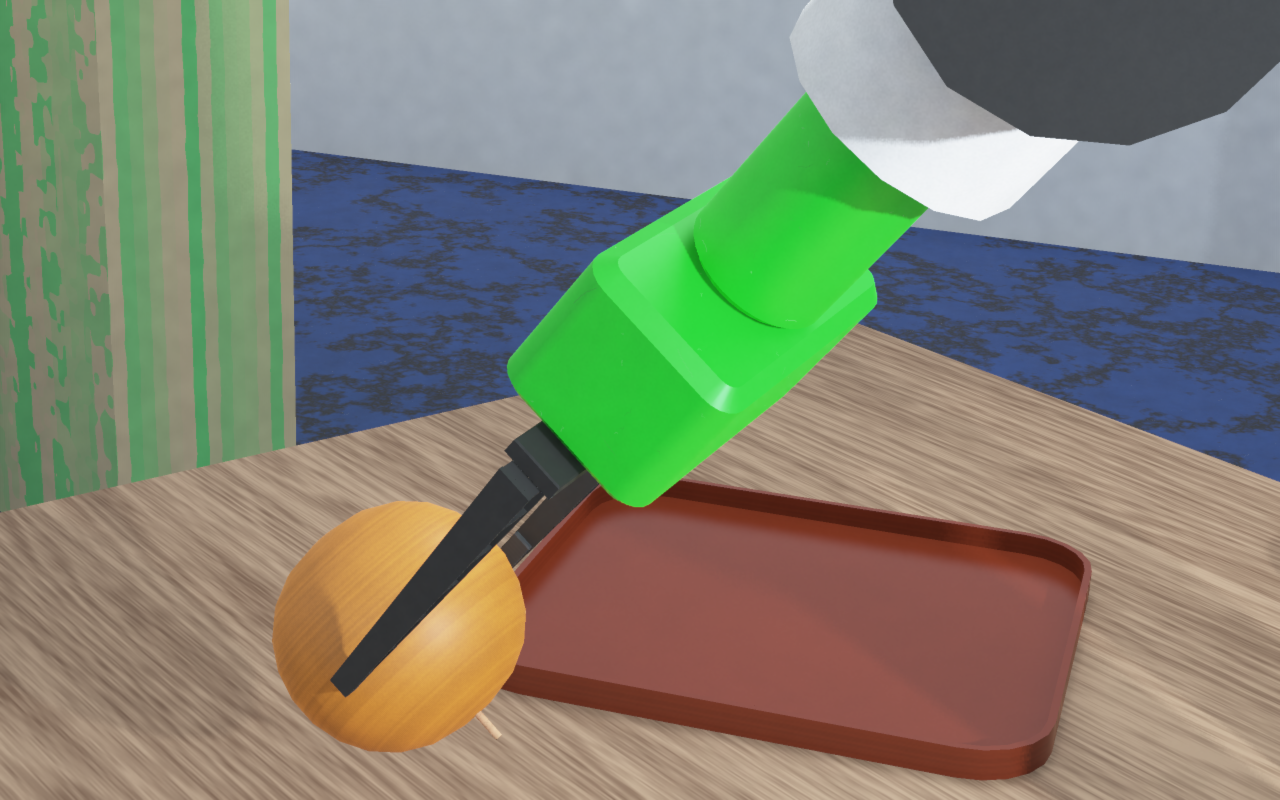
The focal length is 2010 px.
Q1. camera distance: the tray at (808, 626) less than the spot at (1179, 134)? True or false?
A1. True.

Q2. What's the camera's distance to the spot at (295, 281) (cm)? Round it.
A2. Approximately 345 centimeters.

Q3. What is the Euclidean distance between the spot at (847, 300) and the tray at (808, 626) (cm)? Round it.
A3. Approximately 32 centimeters.

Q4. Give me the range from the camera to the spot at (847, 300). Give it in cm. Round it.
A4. Approximately 54 centimeters.

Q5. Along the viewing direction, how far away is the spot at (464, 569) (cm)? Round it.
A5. Approximately 54 centimeters.

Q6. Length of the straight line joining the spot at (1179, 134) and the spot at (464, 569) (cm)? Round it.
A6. Approximately 342 centimeters.

